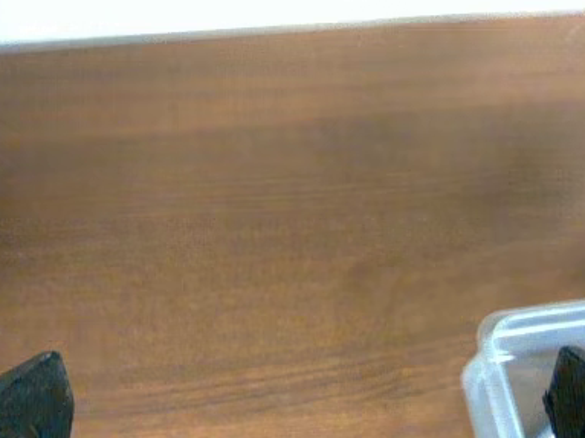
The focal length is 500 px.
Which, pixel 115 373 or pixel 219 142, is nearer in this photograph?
pixel 115 373

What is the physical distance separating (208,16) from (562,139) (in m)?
0.403

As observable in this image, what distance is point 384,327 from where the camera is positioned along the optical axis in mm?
399

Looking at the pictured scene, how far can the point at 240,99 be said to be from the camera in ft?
1.693

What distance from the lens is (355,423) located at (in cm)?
36.7

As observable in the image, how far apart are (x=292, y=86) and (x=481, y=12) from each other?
0.251 m

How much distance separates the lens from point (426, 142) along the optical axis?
1.584 ft

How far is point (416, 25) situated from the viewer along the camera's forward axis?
0.560 m

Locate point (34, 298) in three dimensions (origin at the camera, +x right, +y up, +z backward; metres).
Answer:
(-0.213, -0.065, -0.421)

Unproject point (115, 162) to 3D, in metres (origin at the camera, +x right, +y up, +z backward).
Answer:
(-0.170, 0.055, -0.485)

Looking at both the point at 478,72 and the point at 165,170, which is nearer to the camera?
the point at 165,170

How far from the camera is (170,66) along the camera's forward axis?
542 millimetres

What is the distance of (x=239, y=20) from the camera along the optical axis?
56.7 cm

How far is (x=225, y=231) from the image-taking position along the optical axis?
445mm

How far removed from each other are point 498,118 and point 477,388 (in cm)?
27.1

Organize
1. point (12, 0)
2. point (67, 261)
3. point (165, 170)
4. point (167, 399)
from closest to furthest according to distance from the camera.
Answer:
1. point (167, 399)
2. point (67, 261)
3. point (165, 170)
4. point (12, 0)

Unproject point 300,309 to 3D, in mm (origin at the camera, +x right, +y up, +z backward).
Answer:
(7, -73, -409)

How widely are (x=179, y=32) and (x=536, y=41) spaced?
0.408 m

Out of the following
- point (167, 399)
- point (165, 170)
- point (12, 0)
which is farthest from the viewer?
point (12, 0)

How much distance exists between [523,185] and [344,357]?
0.772 feet

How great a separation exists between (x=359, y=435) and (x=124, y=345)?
0.194 metres

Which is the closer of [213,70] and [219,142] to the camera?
[219,142]

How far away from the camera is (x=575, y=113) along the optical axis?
1.617 feet
